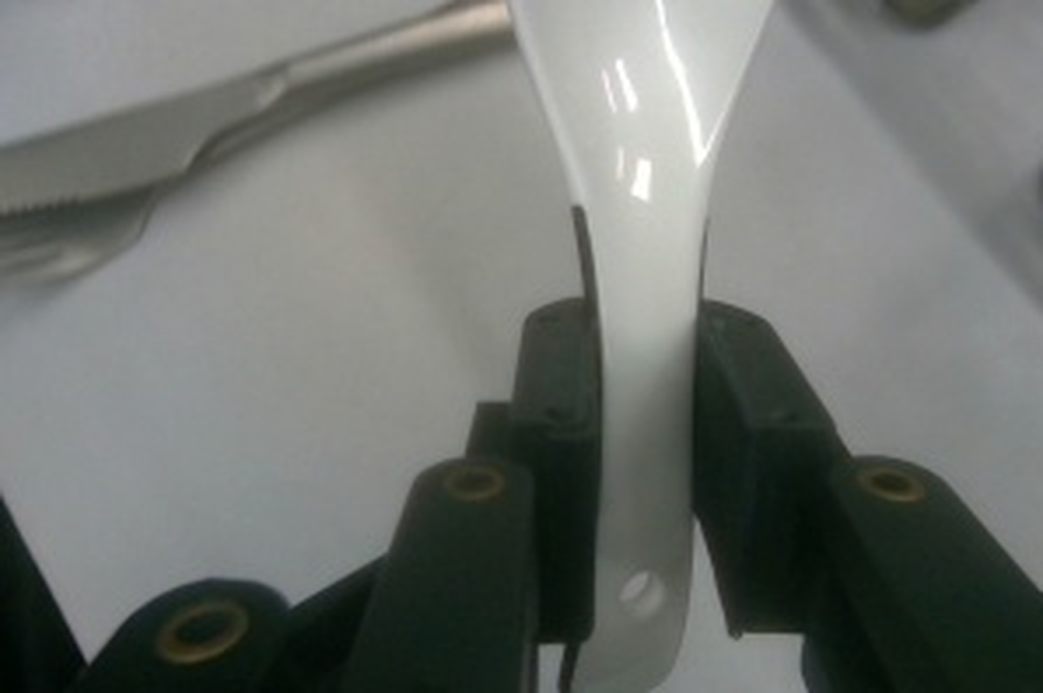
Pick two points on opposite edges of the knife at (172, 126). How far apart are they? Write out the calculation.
Actual span ≈ 1.8 cm
Edge pixels: (165, 103), (187, 169)
Span in the image = √((187 − 165)² + (169 − 103)²) = 70 px
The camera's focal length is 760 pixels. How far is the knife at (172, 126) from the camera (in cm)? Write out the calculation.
Distance from the camera = focal length × actual span / span in the image = 760 × 1.8 / 70 = 19.5 cm
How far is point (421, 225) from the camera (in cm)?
20.1
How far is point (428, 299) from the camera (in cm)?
19.7
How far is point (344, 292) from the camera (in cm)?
19.9
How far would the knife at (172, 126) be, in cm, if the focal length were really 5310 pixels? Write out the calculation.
Distance from the camera = focal length × actual span / span in the image = 5310 × 1.8 / 70 = 136.5 cm
